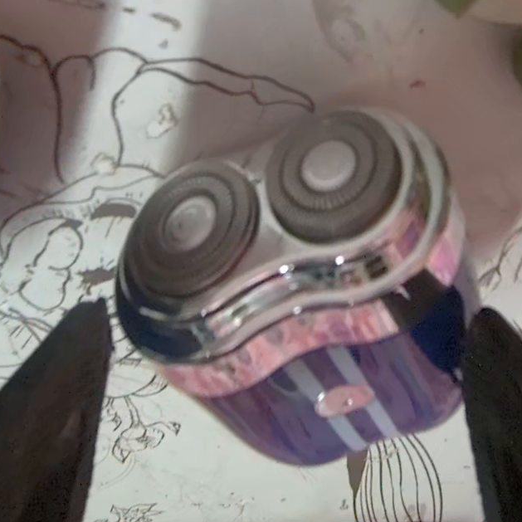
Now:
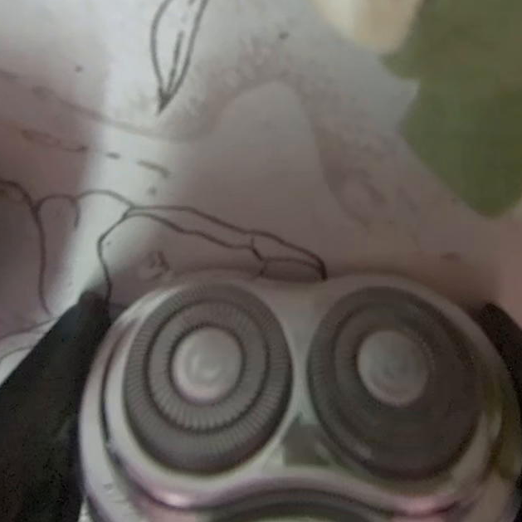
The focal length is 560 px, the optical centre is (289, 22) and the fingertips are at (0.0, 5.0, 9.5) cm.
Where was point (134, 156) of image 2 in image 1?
[148, 9]
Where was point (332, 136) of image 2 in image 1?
out of view
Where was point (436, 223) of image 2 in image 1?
[407, 53]
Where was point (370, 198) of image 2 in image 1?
[353, 34]
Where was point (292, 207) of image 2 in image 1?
[288, 50]
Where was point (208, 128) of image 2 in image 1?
out of view
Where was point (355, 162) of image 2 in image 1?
[342, 0]
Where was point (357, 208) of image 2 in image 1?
[342, 45]
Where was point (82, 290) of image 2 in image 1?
[95, 153]
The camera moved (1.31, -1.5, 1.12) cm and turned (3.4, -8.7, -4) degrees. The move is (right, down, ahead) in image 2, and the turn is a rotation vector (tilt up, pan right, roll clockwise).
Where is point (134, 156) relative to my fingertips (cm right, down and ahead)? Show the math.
Match in image 1: (148, 9)
Lens distortion: small
Without the rotation = (148, 9) rotated by (-3.4, 8.7, 4) degrees = (236, 36)
Parallax in y = 36 − 156 = -120 px
Pixels from centre = 36 − 22 = 14 px
Depth = (focal length × move down − pixels from centre × move ahead) / parallax = (560 × (-1.5) − 14 × 1.12) / (-120) = (-840 − 15.68) / (-120) = -855.68 / (-120) = 7.1 cm
Right of the camera = (x − centre x) × depth / focal length = (134 − 289) × 7.1 / 560 = -2.0 cm
Down from the camera = (y − centre y) × depth / focal length = (156 − 22) × 7.1 / 560 = 1.7 cm
From the fingertips = (right, down, depth) − fingertips = (-2.0, 1.7, 7.1) − (0.0, 5.0, 9.5) = (-2.0, -3.3, -2.4) cm
If I closed now, would that point be between the fingertips? no
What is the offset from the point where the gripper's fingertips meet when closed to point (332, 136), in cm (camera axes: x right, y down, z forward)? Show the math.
Match in image 1: out of view, so can't triangulate
Depth ≈ 7.6 cm
Right of the camera = (x − centre x) × depth / focal length = (332 − 289) × 7.6 / 560 = 0.6 cm
Down from the camera = (y − centre y) × depth / focal length = (136 − 22) × 7.6 / 560 = 1.5 cm
From the fingertips = (right, down, depth) − fingertips = (0.6, 1.5, 7.6) − (0.0, 5.0, 9.5) = (0.6, -3.5, -1.9) cm
If I closed now, would that point be between the fingertips? no
